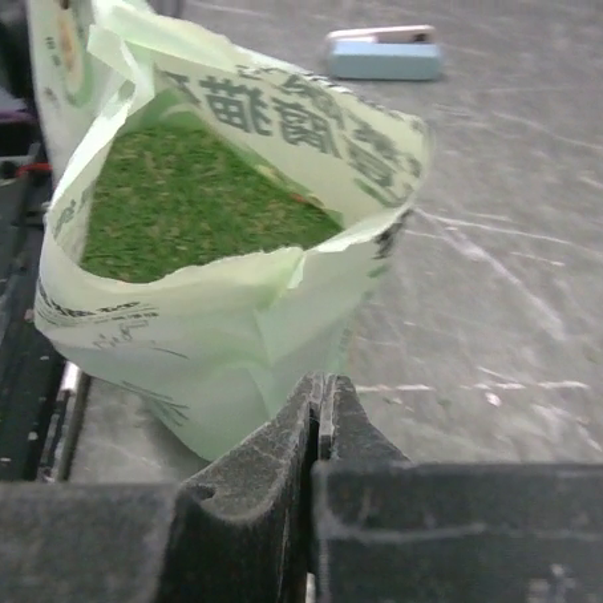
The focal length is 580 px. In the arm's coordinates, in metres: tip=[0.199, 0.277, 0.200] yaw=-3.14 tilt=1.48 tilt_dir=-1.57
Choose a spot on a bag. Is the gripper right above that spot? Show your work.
Bag: at (209, 338)
Going straight down, the gripper lands at: (323, 556)
Gap right in the picture ≈ -0.037 m
Gap up in the picture ≈ 0.026 m
Picture right, in the arm's axes = (cos(yaw), sin(yaw)) = (cos(-3.14), sin(-3.14)) = (-1.000, -0.002)
Picture up, in the arm's axes = (-sin(yaw), cos(yaw)) = (0.002, -1.000)
Move = gap right × picture right + gap up × picture up = -0.037 × (-1.000, -0.002) + 0.026 × (0.002, -1.000) = (0.037, -0.026) m
Target = tip + move = (0.199, 0.277) + (0.037, -0.026) = (0.236, 0.251) m
Distance to move = √(0.037² + (-0.026)²) = 0.045 m
Lined up (within 0.02 m)? 0.045 ≥ 0.02, so no
